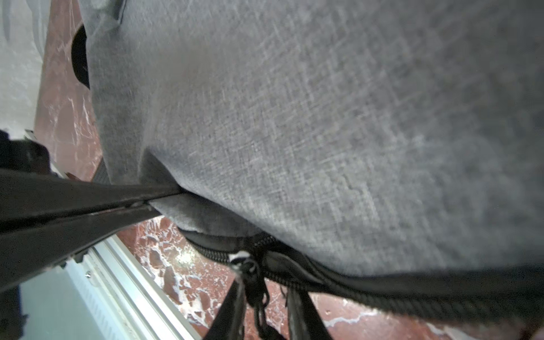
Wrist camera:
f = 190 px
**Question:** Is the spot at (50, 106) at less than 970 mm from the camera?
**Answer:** Yes.

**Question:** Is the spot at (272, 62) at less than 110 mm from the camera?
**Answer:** Yes.

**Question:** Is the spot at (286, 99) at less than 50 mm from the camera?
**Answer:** No.

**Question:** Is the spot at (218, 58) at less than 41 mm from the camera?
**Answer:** No.

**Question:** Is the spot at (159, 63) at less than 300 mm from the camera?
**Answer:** Yes.

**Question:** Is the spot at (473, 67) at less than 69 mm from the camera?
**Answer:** Yes.

